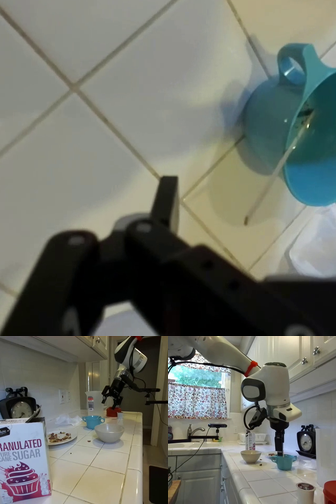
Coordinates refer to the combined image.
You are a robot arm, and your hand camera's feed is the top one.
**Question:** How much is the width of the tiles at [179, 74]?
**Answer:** about 10.5 centimeters

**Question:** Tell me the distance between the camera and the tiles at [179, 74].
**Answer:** about 24.6 centimeters

